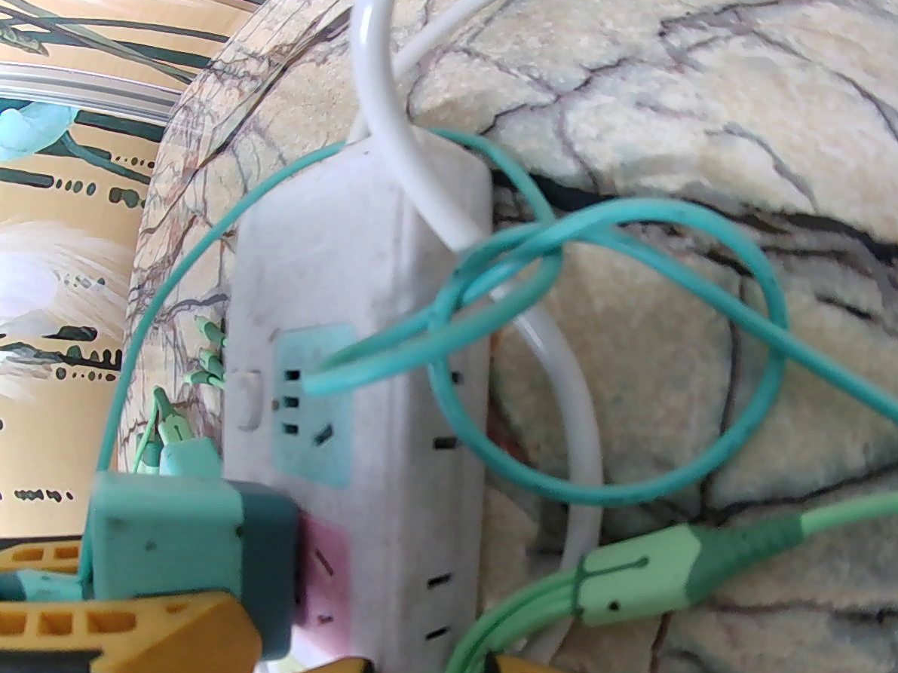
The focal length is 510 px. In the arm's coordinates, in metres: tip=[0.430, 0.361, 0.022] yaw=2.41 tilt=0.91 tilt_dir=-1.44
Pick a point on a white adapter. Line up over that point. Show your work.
White adapter: pixel (336, 254)
Where the gripper would land: (462, 630)
Offset right in the image ≈ -0.022 m
Offset up in the image ≈ 0.077 m
Image right, in the arm's axes = (cos(yaw), sin(yaw)) = (cos(2.41), sin(2.41)) = (-0.744, 0.668)
Image up, in the arm's axes = (-sin(yaw), cos(yaw)) = (-0.668, -0.744)
Move = offset right × image right + offset up × image up = -0.022 × (-0.744, 0.668) + 0.077 × (-0.668, -0.744) = (-0.035, -0.072) m
New position = tip + move = (0.430, 0.361) + (-0.035, -0.072) = (0.395, 0.289) m
Length of the move = √((-0.035)² + (-0.072)²) = 0.080 m
Lined up before moving (within 0.02 m)? 0.080 ≥ 0.02, so no
